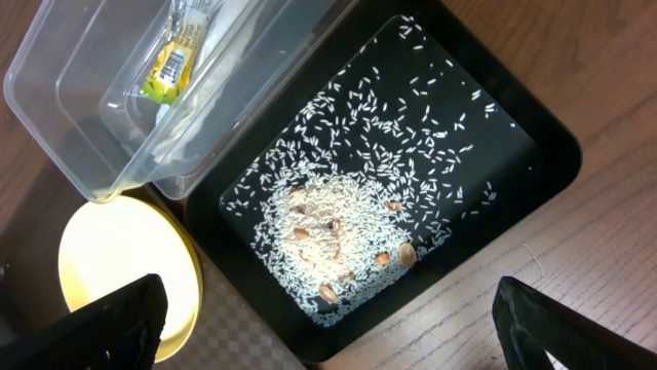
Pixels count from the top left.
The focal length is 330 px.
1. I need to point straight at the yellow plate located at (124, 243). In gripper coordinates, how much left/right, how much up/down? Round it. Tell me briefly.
You'd move 9 in left and 6 in down.
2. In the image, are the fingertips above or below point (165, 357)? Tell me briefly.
In the image, the fingertips are above point (165, 357).
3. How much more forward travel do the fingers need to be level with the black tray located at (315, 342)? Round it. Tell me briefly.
6 in more.
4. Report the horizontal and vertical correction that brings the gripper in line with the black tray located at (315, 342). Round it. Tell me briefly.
Slide 0 in left and 8 in down.
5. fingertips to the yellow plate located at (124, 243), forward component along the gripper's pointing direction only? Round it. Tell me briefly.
Approximately 9 in.
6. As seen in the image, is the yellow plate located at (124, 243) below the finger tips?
No.
